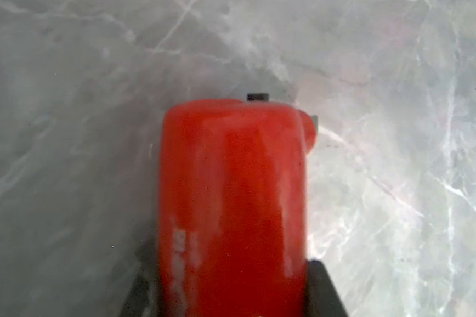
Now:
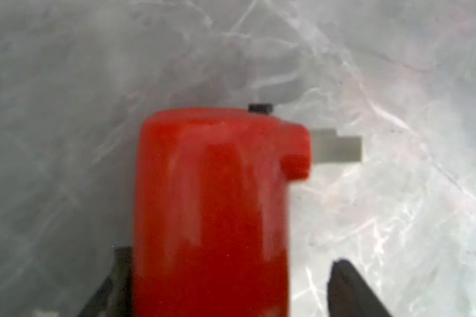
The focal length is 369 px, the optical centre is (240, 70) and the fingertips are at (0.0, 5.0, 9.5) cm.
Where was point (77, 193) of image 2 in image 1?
out of view
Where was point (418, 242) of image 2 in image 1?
[355, 254]
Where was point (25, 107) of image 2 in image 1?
out of view
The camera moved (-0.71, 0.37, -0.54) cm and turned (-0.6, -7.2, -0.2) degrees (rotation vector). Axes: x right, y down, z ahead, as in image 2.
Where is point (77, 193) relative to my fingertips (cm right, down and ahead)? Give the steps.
In image 1: out of view, so can't triangulate
Depth ≈ 9.0 cm
Right of the camera ≈ -4.0 cm
Down from the camera ≈ 2.8 cm
From the fingertips = (right, down, depth) - fingertips = (-4.0, 2.8, 9.0) - (0.0, 5.0, 9.5) = (-4.0, -2.2, -0.5) cm
Between the fingers? no
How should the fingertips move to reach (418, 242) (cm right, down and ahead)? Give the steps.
In image 1: (355, 254)
Lens distortion: small
Without the rotation = (355, 254) rotated by (0.6, 7.2, 0.2) degrees = (407, 259)
Parallax in y = 259 - 242 = 17 px
Pixels from centre = 259 - 70 = 189 px
Depth = (focal length × move down - pixels from centre × move ahead) / parallax = (369 × 0.37 - 189 × (-0.54)) / 17 = (136.53 - (-102.06)) / 17 = 238.59 / 17 = 14.0 cm
Right of the camera ≈ 6.9 cm
Down from the camera ≈ 6.2 cm
From the fingertips = (right, down, depth) - fingertips = (6.9, 6.2, 14.0) - (0.0, 5.0, 9.5) = (6.9, 1.2, 4.5) cm
Between the fingers? no
